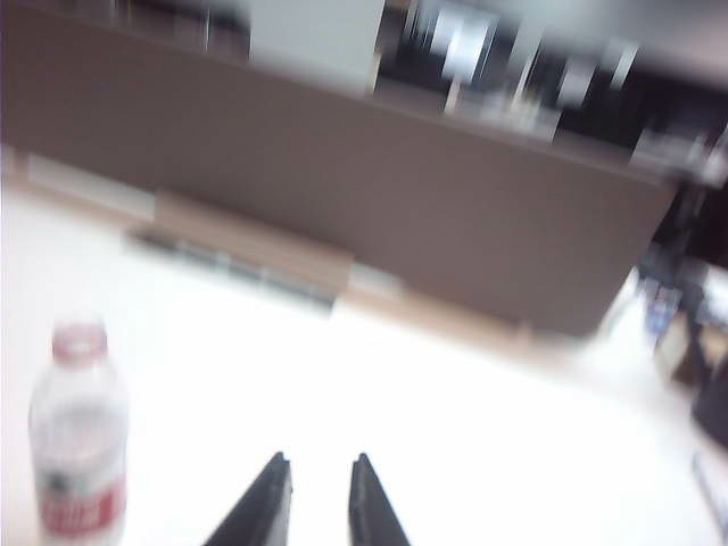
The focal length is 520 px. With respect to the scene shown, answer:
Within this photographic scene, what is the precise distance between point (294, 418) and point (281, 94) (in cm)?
51.8

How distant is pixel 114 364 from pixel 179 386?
3.26 inches

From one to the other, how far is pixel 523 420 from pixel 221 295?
482 millimetres

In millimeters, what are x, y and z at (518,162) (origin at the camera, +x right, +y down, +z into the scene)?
(227, -168, 798)

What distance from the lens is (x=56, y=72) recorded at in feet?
3.02

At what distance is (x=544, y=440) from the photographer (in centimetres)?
68.9

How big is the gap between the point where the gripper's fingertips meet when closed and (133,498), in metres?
0.47

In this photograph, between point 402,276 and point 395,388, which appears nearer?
point 395,388

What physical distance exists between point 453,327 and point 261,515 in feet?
2.71

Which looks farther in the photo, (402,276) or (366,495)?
(402,276)

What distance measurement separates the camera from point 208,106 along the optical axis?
2.892 ft

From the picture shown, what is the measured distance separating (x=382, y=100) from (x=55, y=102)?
614 mm

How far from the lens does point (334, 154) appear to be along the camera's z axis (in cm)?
86.2

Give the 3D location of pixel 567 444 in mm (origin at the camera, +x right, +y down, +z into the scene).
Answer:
(263, 231, 695)

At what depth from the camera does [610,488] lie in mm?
641

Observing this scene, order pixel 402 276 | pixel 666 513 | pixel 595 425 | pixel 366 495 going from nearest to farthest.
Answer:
pixel 366 495
pixel 666 513
pixel 595 425
pixel 402 276

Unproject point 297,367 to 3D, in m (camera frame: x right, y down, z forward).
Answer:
(-0.098, 0.130, 0.695)

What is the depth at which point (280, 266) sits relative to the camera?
90.9cm

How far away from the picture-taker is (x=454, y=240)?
2.879 feet

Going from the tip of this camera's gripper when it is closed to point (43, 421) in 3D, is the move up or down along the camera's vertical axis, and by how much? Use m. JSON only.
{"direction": "down", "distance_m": 0.065}

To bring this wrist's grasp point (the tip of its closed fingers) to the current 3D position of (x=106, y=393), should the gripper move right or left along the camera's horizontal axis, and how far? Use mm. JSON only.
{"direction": "left", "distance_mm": 178}

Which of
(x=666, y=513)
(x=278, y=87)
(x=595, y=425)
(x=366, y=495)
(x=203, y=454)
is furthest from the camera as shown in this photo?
(x=278, y=87)

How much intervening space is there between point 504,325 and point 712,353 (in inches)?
13.00

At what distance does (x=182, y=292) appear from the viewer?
784 millimetres

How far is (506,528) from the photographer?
21.71 inches

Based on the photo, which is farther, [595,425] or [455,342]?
[455,342]

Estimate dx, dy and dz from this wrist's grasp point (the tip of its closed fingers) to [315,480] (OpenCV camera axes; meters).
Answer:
(-0.049, 0.182, 0.449)
